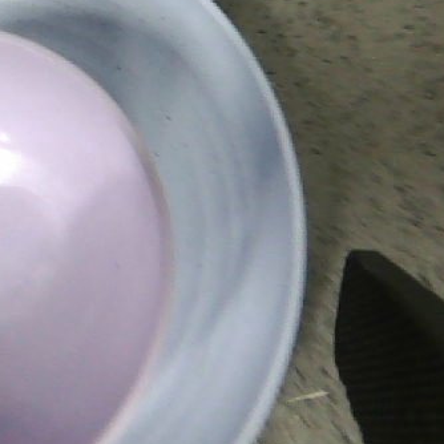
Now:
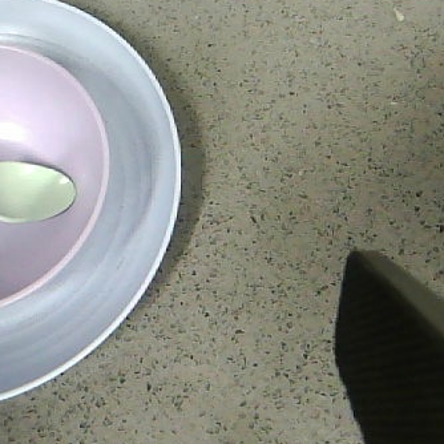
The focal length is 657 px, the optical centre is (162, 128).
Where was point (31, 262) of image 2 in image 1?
[62, 398]
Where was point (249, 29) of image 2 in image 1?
out of view
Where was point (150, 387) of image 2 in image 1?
out of view
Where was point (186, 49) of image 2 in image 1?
out of view
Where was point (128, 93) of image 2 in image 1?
[204, 77]
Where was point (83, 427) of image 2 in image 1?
out of view
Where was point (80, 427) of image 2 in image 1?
out of view
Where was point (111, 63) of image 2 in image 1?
[170, 22]
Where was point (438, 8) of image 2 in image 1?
out of view
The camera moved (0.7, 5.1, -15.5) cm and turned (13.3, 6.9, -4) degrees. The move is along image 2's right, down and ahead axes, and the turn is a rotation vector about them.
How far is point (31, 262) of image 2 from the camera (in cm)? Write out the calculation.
Same point in image 1: (62, 398)
Lens distortion: small
Without the rotation = (62, 398) rotated by (-13.3, -6.9, 4) degrees = (-69, 599)
Parallax in y = 599 − 262 = 337 px
Pixels from centre = 599 − 128 = 471 px
Depth = (focal length × move down − pixels from centre × move ahead) / parallax = (657 × 5.1 − 471 × (-15.5)) / 337 = (3350.7 − (-7300.5)) / 337 = 10651.2 / 337 = 31.6 cm
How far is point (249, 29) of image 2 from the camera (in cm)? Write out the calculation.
Same point in image 1: out of view, so can't triangulate
Depth by eye ≈ 39.6 cm
